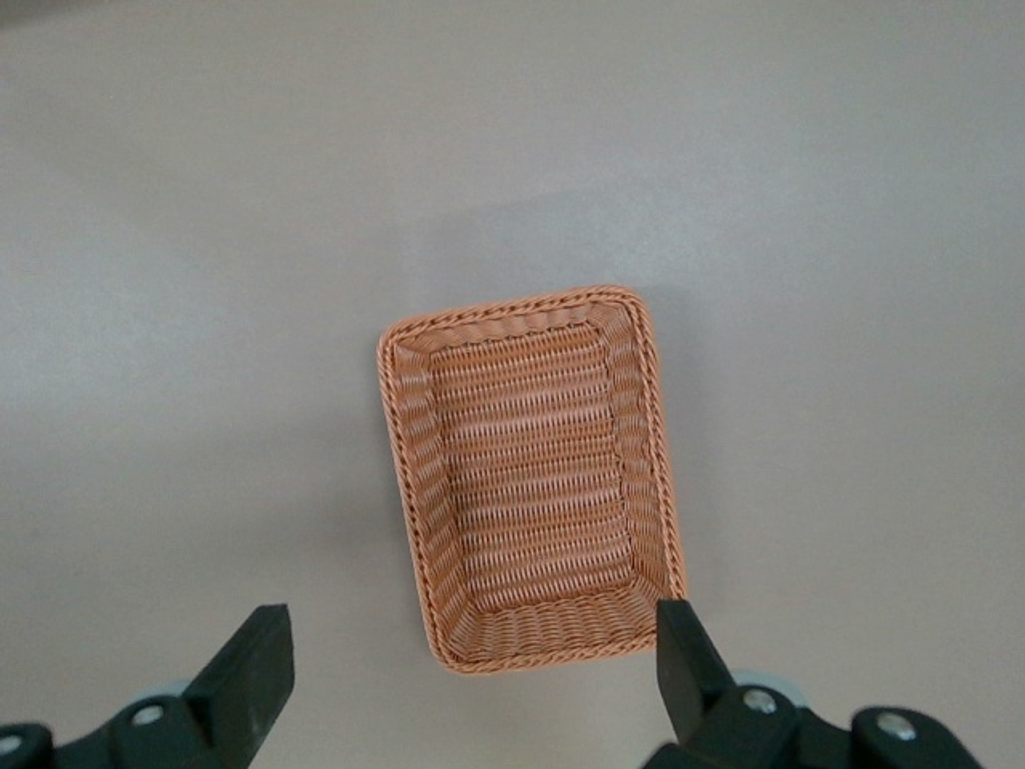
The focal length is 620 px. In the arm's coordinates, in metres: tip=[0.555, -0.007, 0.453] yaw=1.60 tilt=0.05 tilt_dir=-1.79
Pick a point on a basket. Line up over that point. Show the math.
Basket: pixel (524, 407)
Where the gripper would land: (524, 401)
Gap right in the image ≈ 0.000 m
Gap up in the image ≈ -0.006 m
Image right, in the arm's axes = (cos(yaw), sin(yaw)) = (cos(1.60), sin(1.60)) = (-0.029, 1.000)
Image up, in the arm's axes = (-sin(yaw), cos(yaw)) = (-1.000, -0.029)
Move = gap right × image right + gap up × image up = 0.000 × (-0.029, 1.000) + (-0.006) × (-1.000, -0.029) = (0.006, 0.000) m
Target = tip + move = (0.555, -0.007) + (0.006, 0.000) = (0.561, -0.007) m
Length of the move = √(0.006² + 0.000²) = 0.006 m
Lined up before the move (within 0.02 m)? 0.006 < 0.02, so yes
